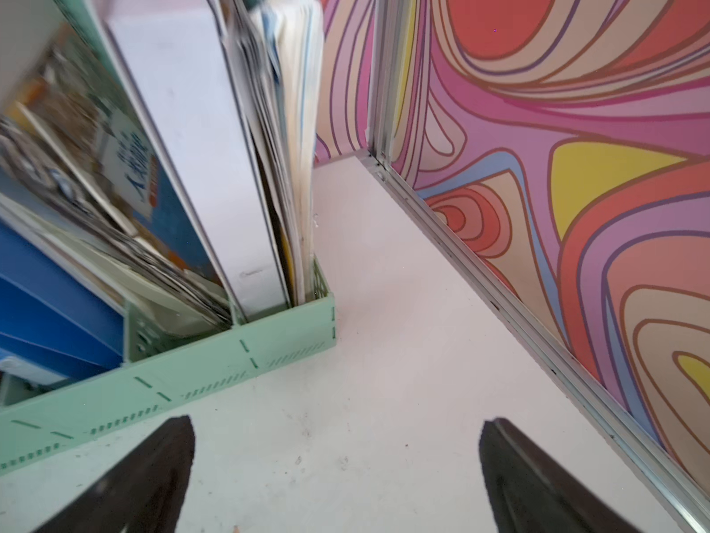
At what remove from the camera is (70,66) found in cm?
21.0

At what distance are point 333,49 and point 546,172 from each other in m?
0.34

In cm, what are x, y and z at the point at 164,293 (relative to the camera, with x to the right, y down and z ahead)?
(-16.0, 2.1, 24.4)

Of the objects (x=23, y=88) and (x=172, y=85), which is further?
(x=23, y=88)

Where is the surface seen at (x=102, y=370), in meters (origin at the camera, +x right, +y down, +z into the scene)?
(-0.216, 0.082, 0.245)

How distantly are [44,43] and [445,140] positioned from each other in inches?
16.99

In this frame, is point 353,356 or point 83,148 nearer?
point 83,148

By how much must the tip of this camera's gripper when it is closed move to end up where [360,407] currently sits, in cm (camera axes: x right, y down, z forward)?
(0.8, 7.7, 19.5)

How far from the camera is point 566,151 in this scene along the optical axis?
0.30 metres

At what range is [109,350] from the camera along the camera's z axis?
0.793 feet

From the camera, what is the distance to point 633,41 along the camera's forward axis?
23.6cm

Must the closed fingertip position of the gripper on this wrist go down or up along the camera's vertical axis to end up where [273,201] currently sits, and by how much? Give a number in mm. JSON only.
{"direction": "up", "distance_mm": 92}

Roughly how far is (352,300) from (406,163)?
307mm

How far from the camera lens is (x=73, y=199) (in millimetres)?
157

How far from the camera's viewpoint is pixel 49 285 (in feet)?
0.62

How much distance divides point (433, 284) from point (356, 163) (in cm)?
26.0

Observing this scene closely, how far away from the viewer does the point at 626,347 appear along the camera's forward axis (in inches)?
12.61

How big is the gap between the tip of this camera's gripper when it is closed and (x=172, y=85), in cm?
15.3

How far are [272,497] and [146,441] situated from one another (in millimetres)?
209

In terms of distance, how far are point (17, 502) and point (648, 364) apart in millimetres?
583

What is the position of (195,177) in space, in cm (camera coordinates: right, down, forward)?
(-9.0, -4.6, 16.3)

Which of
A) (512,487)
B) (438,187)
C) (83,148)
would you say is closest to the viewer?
(512,487)

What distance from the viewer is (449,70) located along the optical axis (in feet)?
1.31

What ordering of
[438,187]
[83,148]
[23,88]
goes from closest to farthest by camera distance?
1. [23,88]
2. [83,148]
3. [438,187]

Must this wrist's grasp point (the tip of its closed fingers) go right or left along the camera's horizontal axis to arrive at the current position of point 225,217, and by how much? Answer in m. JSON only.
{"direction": "left", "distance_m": 0.081}

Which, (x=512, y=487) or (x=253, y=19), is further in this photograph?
(x=253, y=19)

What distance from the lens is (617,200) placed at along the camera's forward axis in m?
0.28
